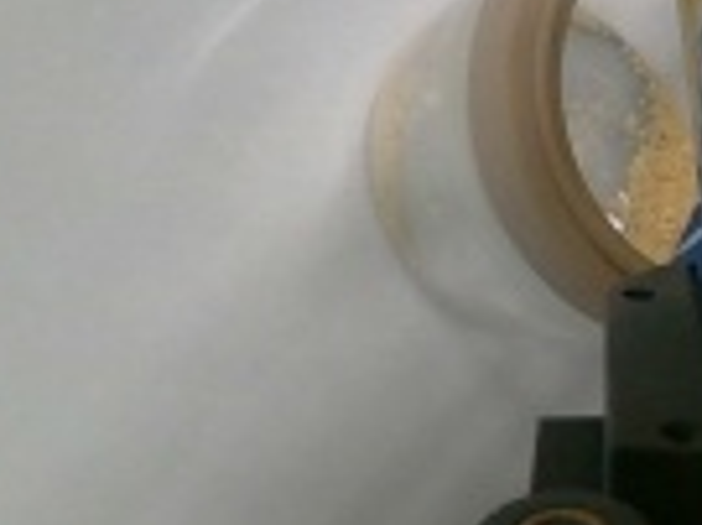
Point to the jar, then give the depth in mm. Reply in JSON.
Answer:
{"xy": [553, 111], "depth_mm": 166}

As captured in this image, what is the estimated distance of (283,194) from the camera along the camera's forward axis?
9.94 inches

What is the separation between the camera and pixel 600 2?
0.881 feet

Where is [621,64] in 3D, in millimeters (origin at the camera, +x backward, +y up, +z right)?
(-268, 48, 65)

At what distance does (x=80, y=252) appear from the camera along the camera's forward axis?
244 mm

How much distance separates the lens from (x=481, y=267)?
26.0cm

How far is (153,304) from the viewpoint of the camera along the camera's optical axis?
0.810ft

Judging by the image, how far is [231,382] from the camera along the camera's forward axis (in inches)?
9.82

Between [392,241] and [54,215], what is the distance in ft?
0.222

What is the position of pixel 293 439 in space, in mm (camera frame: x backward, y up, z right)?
(-251, -38, -11)

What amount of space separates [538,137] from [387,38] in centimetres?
9.9

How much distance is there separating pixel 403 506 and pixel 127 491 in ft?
0.189

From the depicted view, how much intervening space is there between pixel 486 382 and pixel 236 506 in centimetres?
6.1

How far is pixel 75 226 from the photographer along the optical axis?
0.245m

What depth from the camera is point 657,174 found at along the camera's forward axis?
0.878 ft
